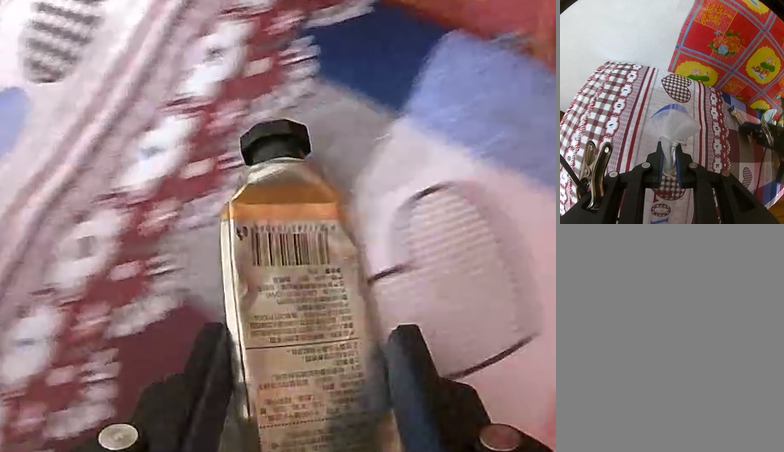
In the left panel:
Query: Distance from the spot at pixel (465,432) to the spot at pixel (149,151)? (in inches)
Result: 5.9in
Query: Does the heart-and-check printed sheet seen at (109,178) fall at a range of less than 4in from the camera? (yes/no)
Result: No
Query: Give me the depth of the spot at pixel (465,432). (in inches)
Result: 3.2in
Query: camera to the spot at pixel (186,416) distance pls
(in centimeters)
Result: 8.7cm
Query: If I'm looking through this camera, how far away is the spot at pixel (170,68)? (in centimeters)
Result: 20.2cm
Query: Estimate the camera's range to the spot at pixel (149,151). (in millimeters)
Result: 190mm
